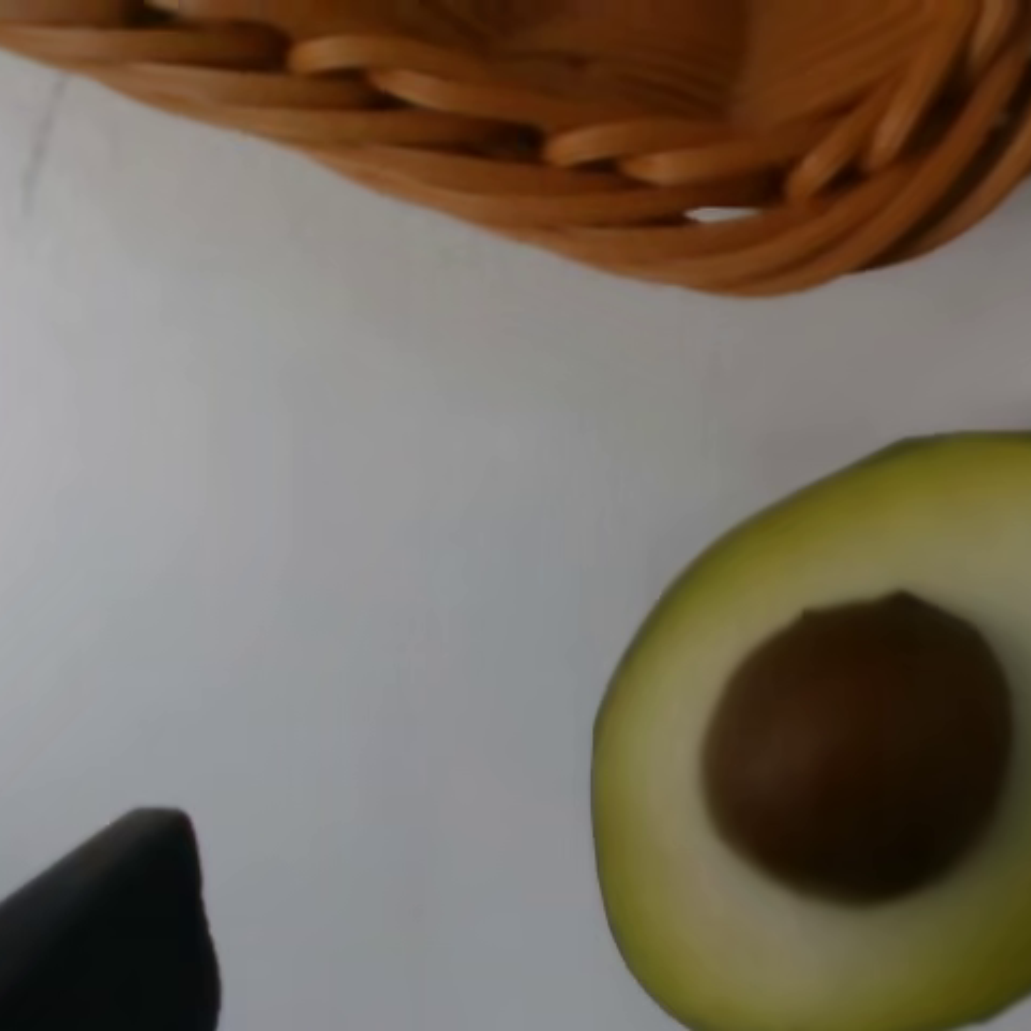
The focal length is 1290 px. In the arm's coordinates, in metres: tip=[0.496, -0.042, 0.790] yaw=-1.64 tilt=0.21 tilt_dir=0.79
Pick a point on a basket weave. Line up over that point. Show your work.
Basket weave: pixel (705, 144)
Where the gripper would land: (744, 706)
Offset right in the image ≈ -0.001 m
Offset up in the image ≈ 0.064 m
Image right, in the arm's axes = (cos(yaw), sin(yaw)) = (cos(-1.64), sin(-1.64)) = (-0.069, -0.998)
Image up, in the arm's axes = (-sin(yaw), cos(yaw)) = (0.998, -0.069)
Move = offset right · image right + offset up · image up = -0.001 · (-0.069, -0.998) + 0.064 · (0.998, -0.069) = (0.064, -0.003) m
Target = tip + move = (0.496, -0.042) + (0.064, -0.003) = (0.560, -0.045) m
Length of the move = √(0.064² + (-0.003)²) = 0.064 m
Lined up before the move (within 0.02 m)? 0.064 ≥ 0.02, so no
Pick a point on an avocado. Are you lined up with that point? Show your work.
Avocado: pixel (901, 735)
Where the gripper would land: (744, 706)
Offset right in the image ≈ 0.018 m
Offset up in the image ≈ -0.001 m
Image right, in the arm's axes = (cos(yaw), sin(yaw)) = (cos(-1.64), sin(-1.64)) = (-0.069, -0.998)
Image up, in the arm's axes = (-sin(yaw), cos(yaw)) = (0.998, -0.069)
Move = offset right · image right + offset up · image up = 0.018 · (-0.069, -0.998) + (-0.001) · (0.998, -0.069) = (-0.002, -0.018) m
Target = tip + move = (0.496, -0.042) + (-0.002, -0.018) = (0.494, -0.060) m
Length of the move = √((-0.002)² + (-0.018)²) = 0.018 m
Lined up (within 0.02 m)? 0.018 < 0.02, so yes
